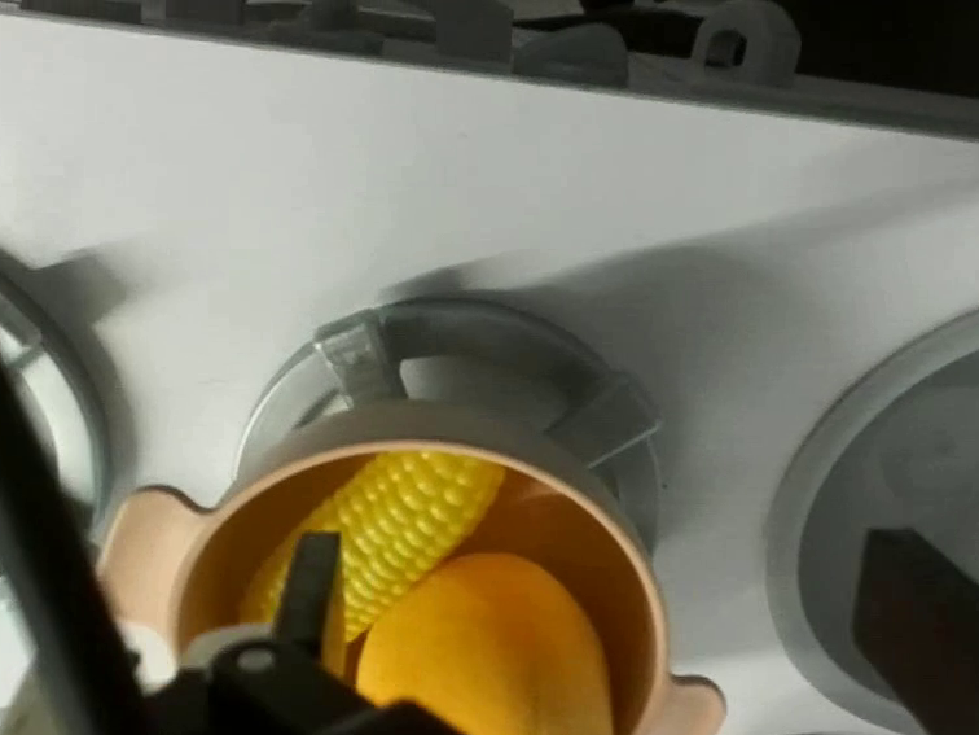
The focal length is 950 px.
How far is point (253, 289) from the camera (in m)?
0.27
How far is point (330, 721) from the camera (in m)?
0.10
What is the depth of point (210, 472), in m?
0.30
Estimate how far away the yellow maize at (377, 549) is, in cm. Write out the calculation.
Physical span ≈ 3.0 cm
Edges: (330, 497), (411, 586)
Span in the image = √((411 − 330)² + (586 − 497)²) = 120 px
Distance = focal length × physical span / span in the image = 950 × 3.0 / 120 = 23.8 cm
